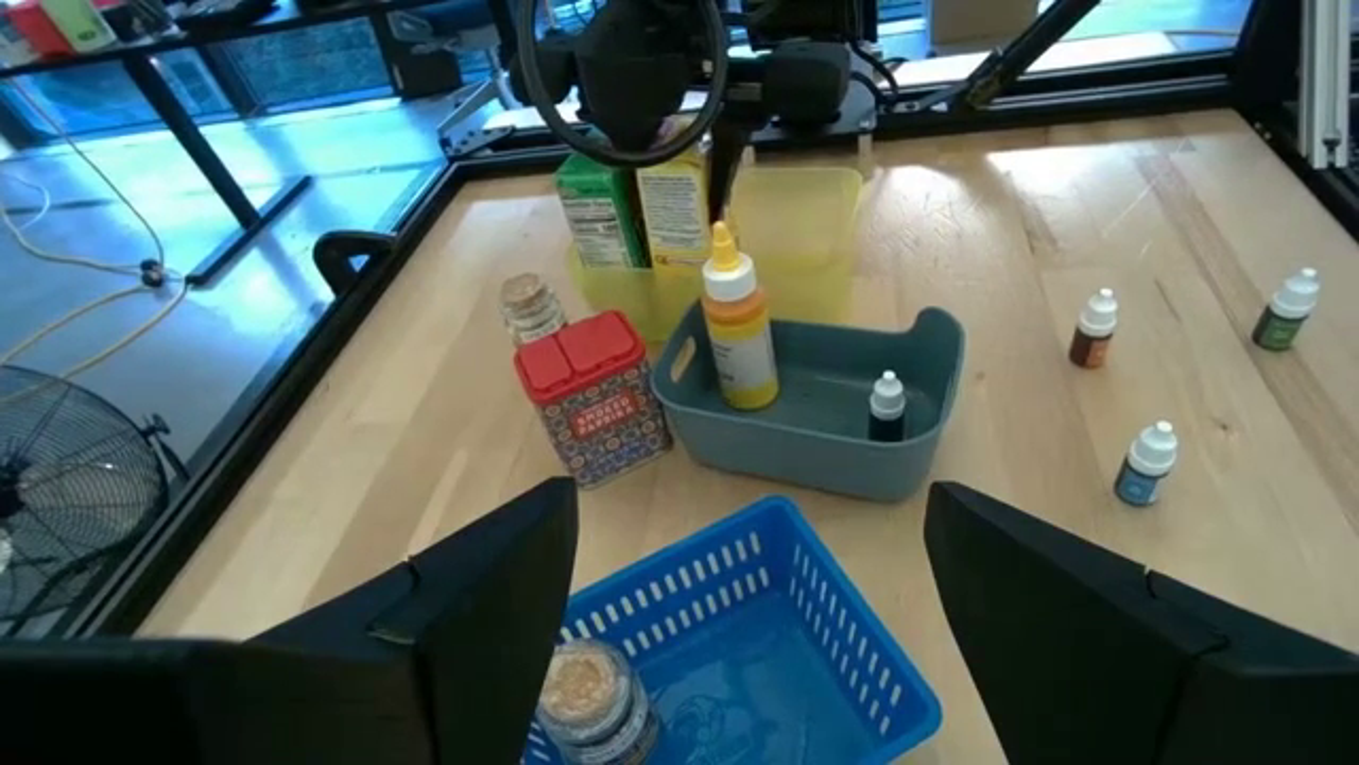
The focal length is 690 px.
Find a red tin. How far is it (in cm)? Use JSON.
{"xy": [597, 398], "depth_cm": 36.2}
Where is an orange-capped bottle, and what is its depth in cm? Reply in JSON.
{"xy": [737, 328], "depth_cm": 37.6}
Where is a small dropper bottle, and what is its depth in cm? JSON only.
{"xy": [886, 404], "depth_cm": 35.8}
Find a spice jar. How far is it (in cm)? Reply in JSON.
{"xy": [534, 311], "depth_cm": 45.6}
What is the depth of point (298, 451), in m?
0.472
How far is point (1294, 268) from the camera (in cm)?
42.3
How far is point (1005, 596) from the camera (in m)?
0.084
